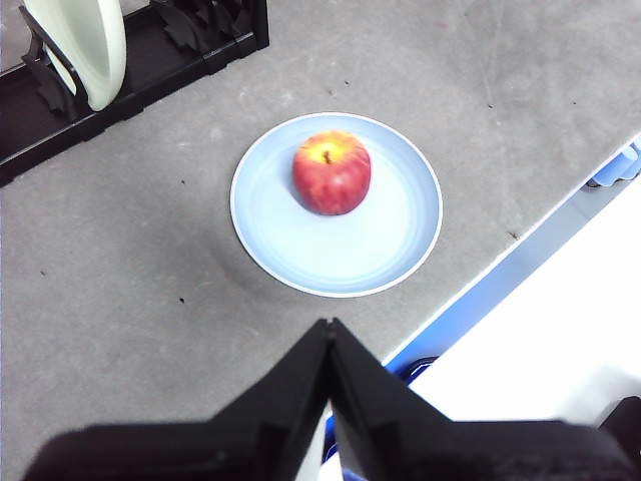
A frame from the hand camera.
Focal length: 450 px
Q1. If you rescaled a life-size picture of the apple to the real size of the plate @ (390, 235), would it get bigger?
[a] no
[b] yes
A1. [b] yes

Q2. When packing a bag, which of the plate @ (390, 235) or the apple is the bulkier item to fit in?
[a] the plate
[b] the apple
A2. [a] the plate

